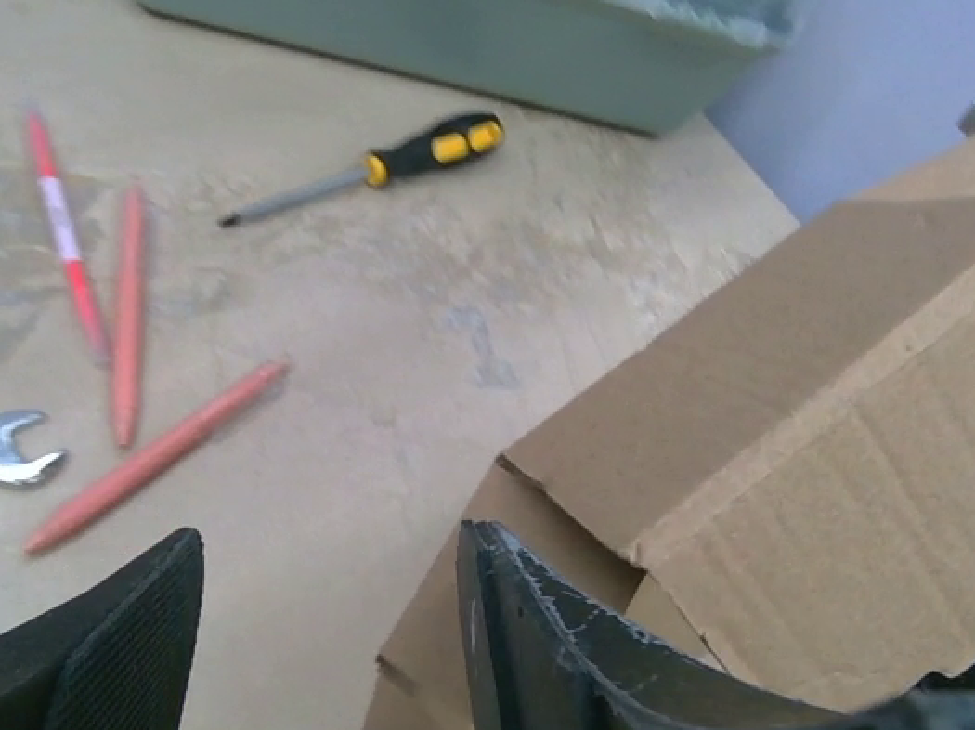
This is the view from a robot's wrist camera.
Splitting the image down the middle, would the left piece hold more or less of the cardboard at 849,470 than the right piece?
[A] more [B] less
Answer: [B] less
If the robot kept only the right half of the image, would the part of the cardboard at 849,470 still be visible?
[A] no [B] yes
Answer: [B] yes
